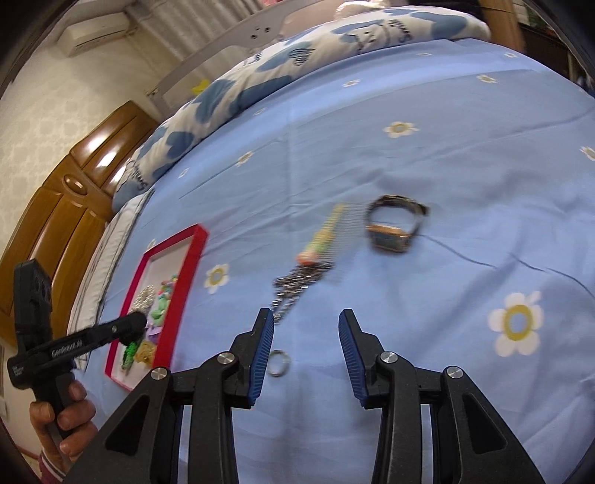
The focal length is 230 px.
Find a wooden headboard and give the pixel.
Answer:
(74, 186)

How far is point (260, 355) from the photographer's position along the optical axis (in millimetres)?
88

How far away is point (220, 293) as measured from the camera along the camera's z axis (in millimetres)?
271

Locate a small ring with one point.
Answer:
[278,363]

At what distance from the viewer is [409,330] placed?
5.79 inches

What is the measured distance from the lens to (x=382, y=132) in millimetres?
294

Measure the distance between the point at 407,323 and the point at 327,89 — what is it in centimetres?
60.8

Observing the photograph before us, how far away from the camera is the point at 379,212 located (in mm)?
223

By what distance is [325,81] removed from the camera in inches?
21.81

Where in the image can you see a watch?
(394, 227)

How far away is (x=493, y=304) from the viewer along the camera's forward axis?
119mm

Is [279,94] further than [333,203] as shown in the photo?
Yes

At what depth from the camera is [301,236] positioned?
259 mm

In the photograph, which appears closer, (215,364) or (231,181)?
(215,364)

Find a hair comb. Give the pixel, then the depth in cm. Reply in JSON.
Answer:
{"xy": [322, 238], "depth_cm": 23.3}

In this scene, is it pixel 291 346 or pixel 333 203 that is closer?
pixel 291 346

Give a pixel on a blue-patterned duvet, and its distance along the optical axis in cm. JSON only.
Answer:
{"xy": [298, 71], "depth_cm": 61.4}

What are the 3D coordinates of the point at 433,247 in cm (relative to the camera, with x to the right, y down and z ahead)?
(11.2, -0.7, 17.3)

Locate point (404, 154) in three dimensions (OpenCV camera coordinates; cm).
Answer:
(12.9, -12.9, 25.2)

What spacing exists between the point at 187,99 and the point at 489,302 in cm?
197.5

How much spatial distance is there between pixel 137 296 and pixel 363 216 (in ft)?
1.40

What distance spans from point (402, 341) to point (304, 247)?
0.14 m

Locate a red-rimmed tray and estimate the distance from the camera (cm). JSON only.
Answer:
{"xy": [188, 268], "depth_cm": 31.3}
